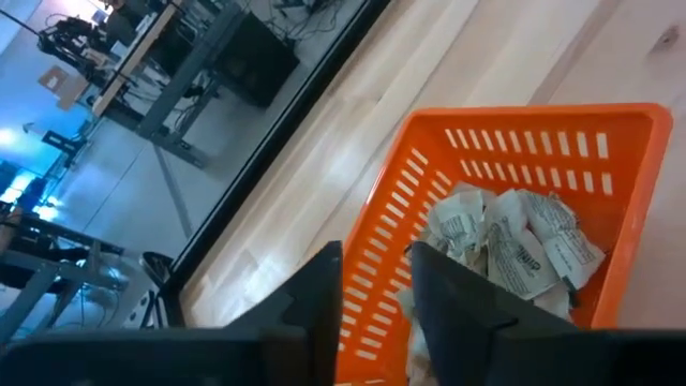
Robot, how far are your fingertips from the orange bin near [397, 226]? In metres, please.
0.086 m

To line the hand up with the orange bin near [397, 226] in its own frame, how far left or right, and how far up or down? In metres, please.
0.018 m right; 0.027 m down

